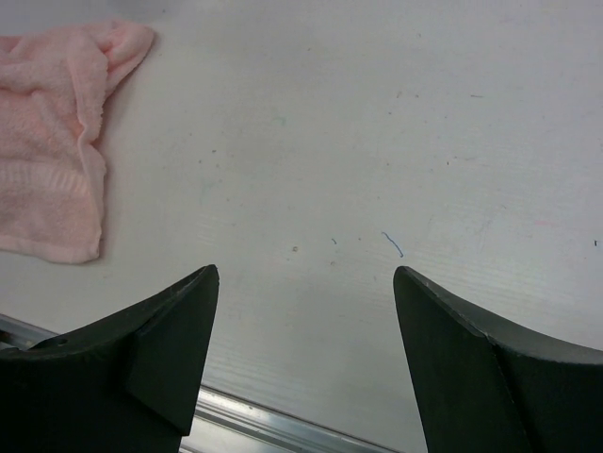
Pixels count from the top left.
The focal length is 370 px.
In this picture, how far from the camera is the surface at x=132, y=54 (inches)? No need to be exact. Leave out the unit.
15

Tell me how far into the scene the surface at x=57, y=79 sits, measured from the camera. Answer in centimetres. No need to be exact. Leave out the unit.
33

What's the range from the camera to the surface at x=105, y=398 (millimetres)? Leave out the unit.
68

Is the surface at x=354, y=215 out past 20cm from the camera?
Yes

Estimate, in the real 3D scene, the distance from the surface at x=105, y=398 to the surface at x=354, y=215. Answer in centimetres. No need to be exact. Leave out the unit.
24

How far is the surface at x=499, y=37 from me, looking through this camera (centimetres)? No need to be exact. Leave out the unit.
31

